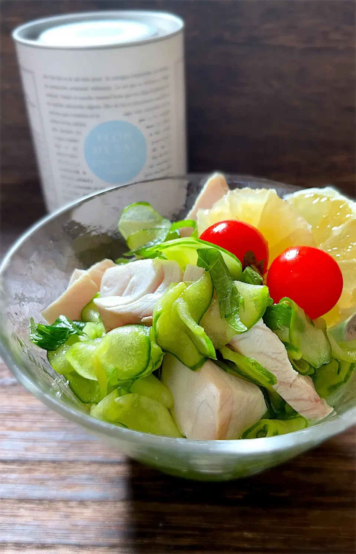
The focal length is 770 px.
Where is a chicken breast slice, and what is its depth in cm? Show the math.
Pixel: (210, 401)
Edge pixels: (161, 378), (256, 421)
Size in the image = √((256 - 161)² + (421 - 378)²) = 104 px
Physical size ≈ 3.3 cm
Depth = focal length × physical size / size in the image = 770 × 3.3 / 104 = 24.4 cm
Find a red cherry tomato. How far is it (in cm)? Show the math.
Pixel: (306, 279)
Edge pixels: (272, 262), (340, 295)
Size in the image = √((340 - 272)² + (295 - 262)²) = 76 px
Physical size ≈ 2.5 cm
Depth = focal length × physical size / size in the image = 770 × 2.5 / 76 = 25.3 cm
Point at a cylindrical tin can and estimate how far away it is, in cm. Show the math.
Pixel: (104, 98)
Edge pixels: (96, 190), (109, 12)
Size in the image = √((109 - 96)² + (190 - 12)²) = 178 px
Physical size ≈ 7.9 cm
Depth = focal length × physical size / size in the image = 770 × 7.9 / 178 = 34.2 cm
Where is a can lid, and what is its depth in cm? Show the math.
Pixel: (97, 33)
Edge pixels: (39, 36), (156, 29)
Size in the image = √((156 - 39)² + (36 - 29)²) = 117 px
Physical size ≈ 5.2 cm
Depth = focal length × physical size / size in the image = 770 × 5.2 / 117 = 34.2 cm
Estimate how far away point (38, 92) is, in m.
0.340
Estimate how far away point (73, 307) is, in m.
0.280
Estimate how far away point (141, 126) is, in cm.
34.3
